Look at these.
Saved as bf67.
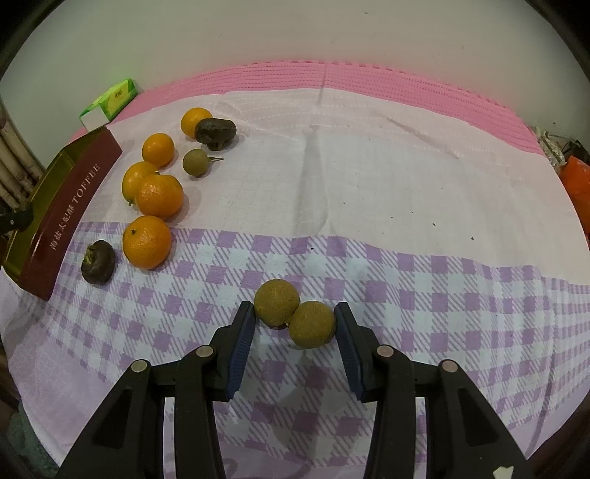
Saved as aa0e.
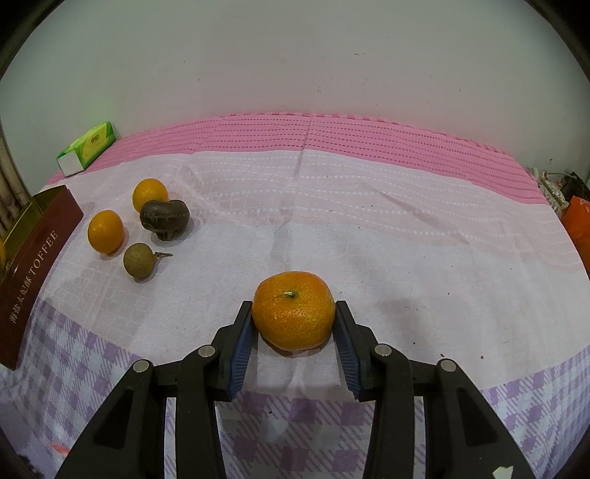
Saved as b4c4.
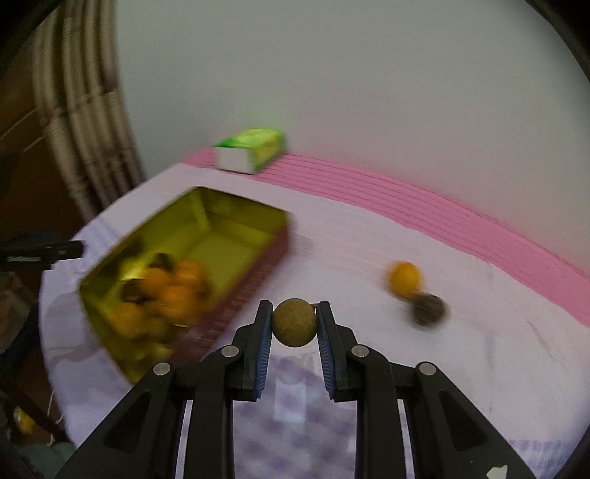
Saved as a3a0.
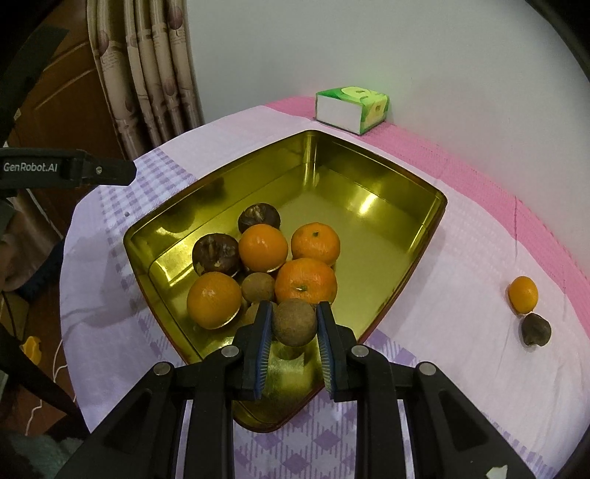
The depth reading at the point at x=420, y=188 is 19.0 cm.
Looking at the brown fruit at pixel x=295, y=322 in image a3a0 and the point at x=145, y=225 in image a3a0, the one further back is the point at x=145, y=225 in image a3a0.
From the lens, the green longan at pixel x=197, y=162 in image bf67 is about 17.2 cm away.
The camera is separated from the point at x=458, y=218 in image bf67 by 14.8 cm.
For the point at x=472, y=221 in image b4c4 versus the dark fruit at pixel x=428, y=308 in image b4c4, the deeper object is the point at x=472, y=221 in image b4c4.
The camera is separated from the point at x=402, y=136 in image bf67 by 19.8 cm.
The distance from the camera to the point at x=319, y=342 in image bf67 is 10.4 cm.
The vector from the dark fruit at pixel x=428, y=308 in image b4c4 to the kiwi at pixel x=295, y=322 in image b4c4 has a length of 15.1 cm.
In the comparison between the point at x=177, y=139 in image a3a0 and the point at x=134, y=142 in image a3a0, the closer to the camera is the point at x=177, y=139 in image a3a0.
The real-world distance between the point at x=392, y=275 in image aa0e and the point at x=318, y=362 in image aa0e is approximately 7.5 cm.
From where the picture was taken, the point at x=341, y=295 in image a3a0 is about 17.0 cm away.
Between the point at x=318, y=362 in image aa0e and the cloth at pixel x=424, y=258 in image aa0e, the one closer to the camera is the point at x=318, y=362 in image aa0e.
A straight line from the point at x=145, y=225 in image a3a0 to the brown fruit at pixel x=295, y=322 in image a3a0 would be 14.5 cm long.
